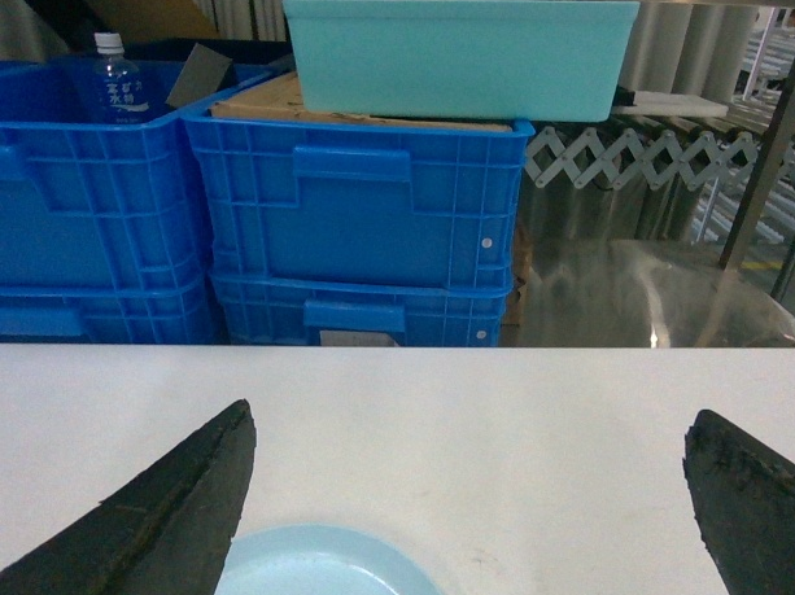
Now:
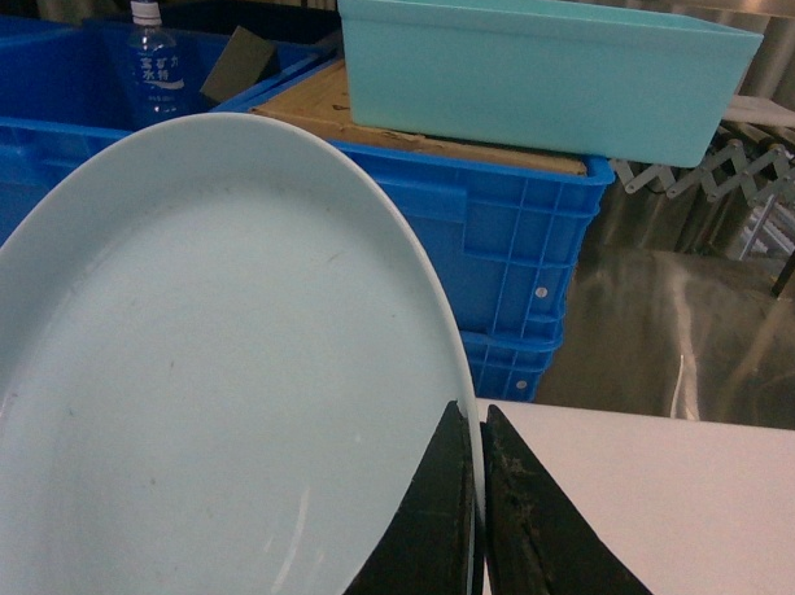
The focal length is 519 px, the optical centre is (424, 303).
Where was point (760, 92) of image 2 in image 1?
[689, 90]
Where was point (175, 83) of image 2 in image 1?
[141, 106]
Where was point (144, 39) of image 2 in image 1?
[109, 67]
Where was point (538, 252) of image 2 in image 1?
[478, 204]
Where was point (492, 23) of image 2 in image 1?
[416, 10]
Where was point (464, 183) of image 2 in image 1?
[406, 146]
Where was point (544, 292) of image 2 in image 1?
[489, 242]
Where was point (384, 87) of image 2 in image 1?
[330, 75]
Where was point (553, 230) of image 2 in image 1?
[488, 182]
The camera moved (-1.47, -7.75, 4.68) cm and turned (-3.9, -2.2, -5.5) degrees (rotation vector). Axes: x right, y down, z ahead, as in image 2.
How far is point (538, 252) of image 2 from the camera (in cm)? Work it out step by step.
Same point in image 1: (478, 204)
Lens distortion: small
With the camera's turn undone = (478, 204) rotated by (3.9, 2.2, 5.5) degrees = (510, 173)
Shift in y = 173 - 252 = -79 px
Pixels from centre = 173 - 303 = -130 px
Depth = (focal length * move down - pixels from centre * move ahead) / shift = (519 * (-7.75) - (-130) * 4.68) / (-79) = (-4022.25 - (-608.4)) / (-79) = -3413.85 / (-79) = 43.2 cm
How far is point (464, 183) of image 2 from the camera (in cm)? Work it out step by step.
Same point in image 1: (406, 146)
Lens distortion: small
With the camera's turn undone = (406, 146) rotated by (3.9, 2.2, 5.5) degrees = (443, 107)
Shift in y = 107 - 183 = -76 px
Pixels from centre = 107 - 303 = -196 px
Depth = (focal length * move down - pixels from centre * move ahead) / shift = (519 * (-7.75) - (-196) * 4.68) / (-76) = (-4022.25 - (-917.28)) / (-76) = -3104.97 / (-76) = 40.9 cm
